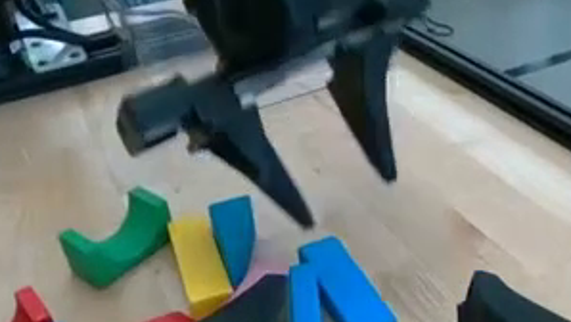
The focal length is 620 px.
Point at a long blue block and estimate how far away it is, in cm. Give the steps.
Position in the image: (232, 221)
Edges: (227, 199), (245, 276)
Apparent span = sqrt((245 - 227)^2 + (276 - 199)^2) = 79 px
Real span: about 4.7 cm
Depth = focal length * real span / apparent span = 620 * 4.7 / 79 = 36.9 cm
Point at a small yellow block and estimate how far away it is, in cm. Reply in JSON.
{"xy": [202, 271], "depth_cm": 35.0}
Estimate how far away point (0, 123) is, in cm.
54.2
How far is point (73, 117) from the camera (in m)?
0.540
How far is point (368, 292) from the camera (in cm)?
32.8
